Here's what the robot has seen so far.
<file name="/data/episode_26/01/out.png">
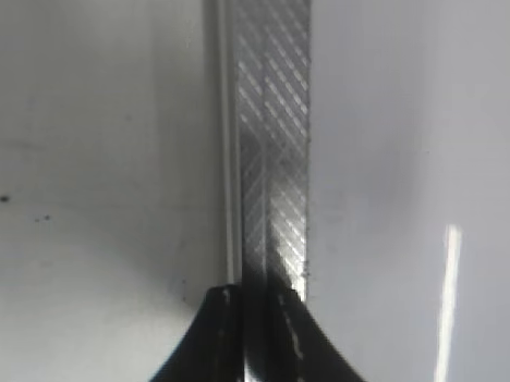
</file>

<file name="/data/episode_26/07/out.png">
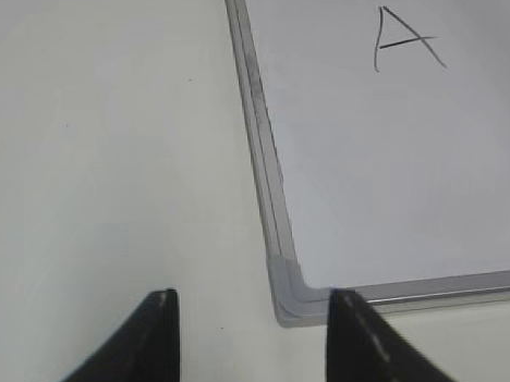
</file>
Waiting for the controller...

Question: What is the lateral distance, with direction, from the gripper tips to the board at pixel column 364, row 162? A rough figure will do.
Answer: Taken left-right from the claw, the board at pixel column 364, row 162 is located 99 mm to the right.

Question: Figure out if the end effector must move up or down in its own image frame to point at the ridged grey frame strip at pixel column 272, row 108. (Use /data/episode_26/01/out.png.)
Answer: For the jaws to point directly at the ridged grey frame strip at pixel column 272, row 108, the camera frame direction is up.

